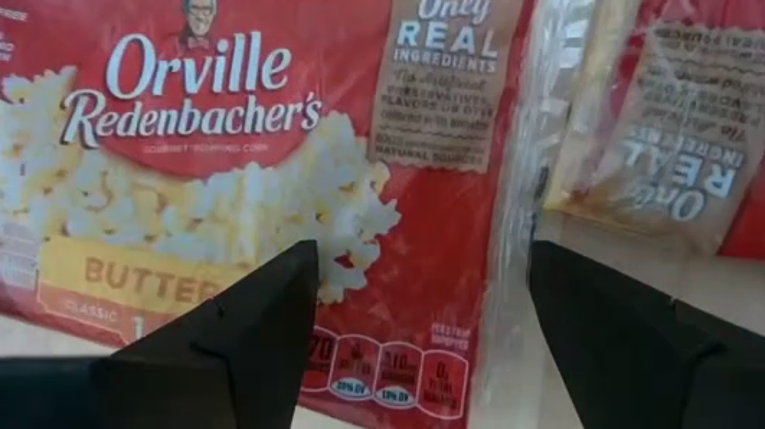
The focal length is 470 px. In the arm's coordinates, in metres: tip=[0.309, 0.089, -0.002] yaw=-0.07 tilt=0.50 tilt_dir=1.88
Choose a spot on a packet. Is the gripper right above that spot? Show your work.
Packet: pixel (234, 170)
Where the gripper would land: (423, 256)
Gap right in the picture ≈ -0.042 m
Gap up in the picture ≈ 0.020 m
Picture right, in the arm's axes = (cos(yaw), sin(yaw)) = (cos(-0.07), sin(-0.07)) = (0.998, -0.070)
Picture up, in the arm's axes = (-sin(yaw), cos(yaw)) = (0.070, 0.998)
Move = gap right × picture right + gap up × picture up = -0.042 × (0.998, -0.070) + 0.020 × (0.070, 0.998) = (-0.041, 0.023) m
Goal = tip + move = (0.309, 0.089) + (-0.041, 0.023) = (0.268, 0.112) m
Distance to move = √((-0.041)² + 0.023²) = 0.047 m
Lined up (within 0.02 m)? 0.047 ≥ 0.02, so no
